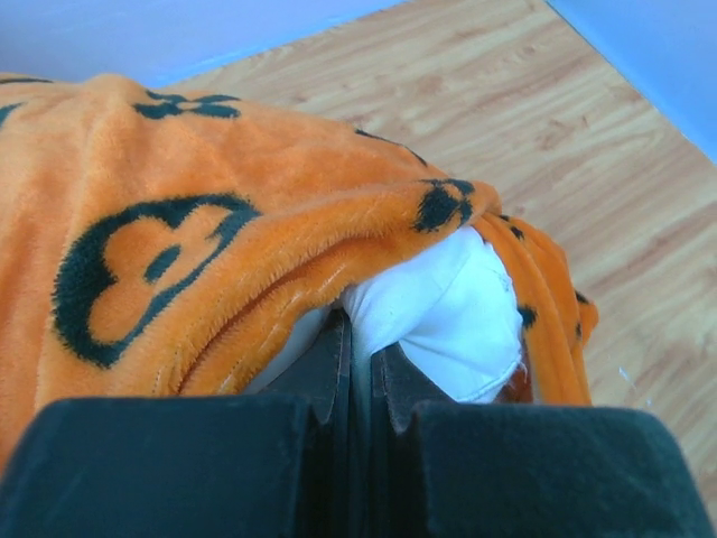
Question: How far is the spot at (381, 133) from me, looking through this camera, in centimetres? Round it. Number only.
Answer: 50

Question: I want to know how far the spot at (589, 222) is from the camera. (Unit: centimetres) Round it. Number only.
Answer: 48

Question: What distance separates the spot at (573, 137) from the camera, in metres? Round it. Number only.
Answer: 0.52

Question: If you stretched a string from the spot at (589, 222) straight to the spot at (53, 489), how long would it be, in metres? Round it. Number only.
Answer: 0.53

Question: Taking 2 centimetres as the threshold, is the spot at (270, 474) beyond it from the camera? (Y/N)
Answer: Y

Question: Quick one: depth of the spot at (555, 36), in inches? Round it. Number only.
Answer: 23

